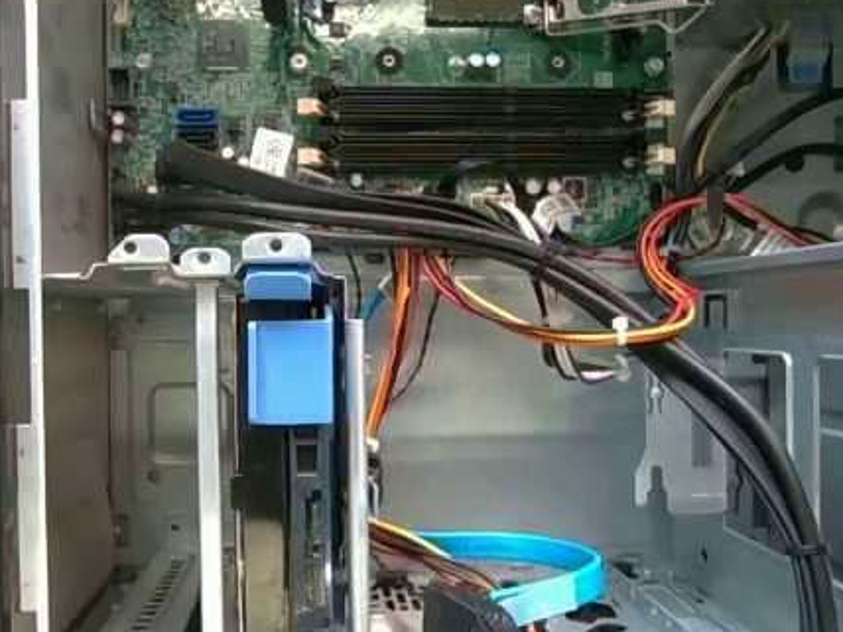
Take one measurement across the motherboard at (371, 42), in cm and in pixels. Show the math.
Real size: about 24.7 cm
Opposite edges: (109, 41), (669, 45)
Size in the image = sqrt((669 - 109)^2 + (45 - 41)^2) = 560 px
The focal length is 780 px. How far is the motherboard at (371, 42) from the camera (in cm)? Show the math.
Distance = focal length * real size / size in the image = 780 * 24.7 / 560 = 34.4 cm
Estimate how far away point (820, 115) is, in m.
0.36
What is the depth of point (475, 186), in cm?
33.3
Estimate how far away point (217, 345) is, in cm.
20.1
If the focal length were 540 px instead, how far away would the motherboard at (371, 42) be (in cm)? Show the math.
Distance = focal length * real size / size in the image = 540 * 24.7 / 560 = 23.8 cm
